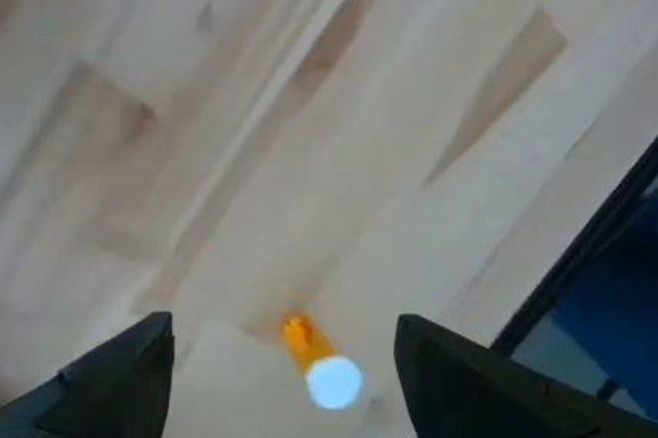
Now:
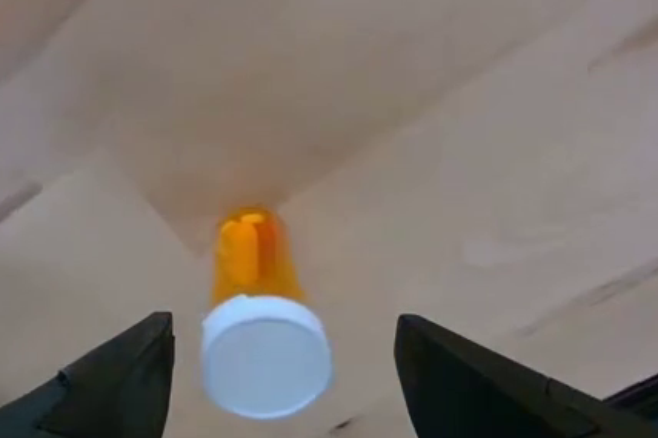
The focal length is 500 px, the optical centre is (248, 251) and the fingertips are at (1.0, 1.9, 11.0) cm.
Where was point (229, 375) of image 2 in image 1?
[323, 396]
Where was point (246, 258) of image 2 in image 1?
[300, 341]
